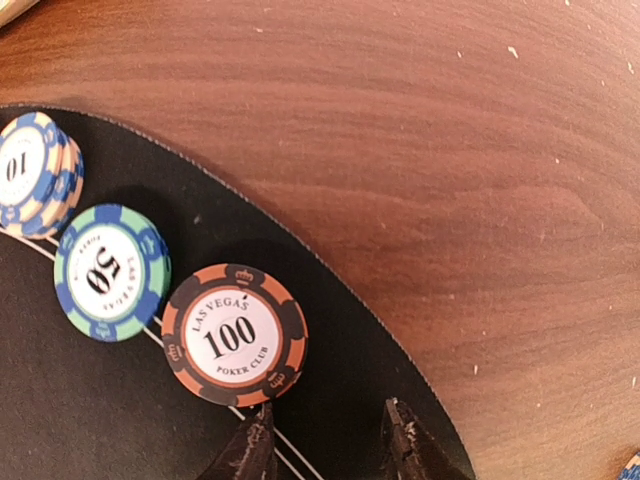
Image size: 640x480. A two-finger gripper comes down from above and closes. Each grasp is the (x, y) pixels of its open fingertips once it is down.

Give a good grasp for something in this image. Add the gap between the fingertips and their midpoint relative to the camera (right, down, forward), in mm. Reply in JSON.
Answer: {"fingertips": [[119, 372], [126, 179]], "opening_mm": 62, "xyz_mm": [-64, 12, 92]}

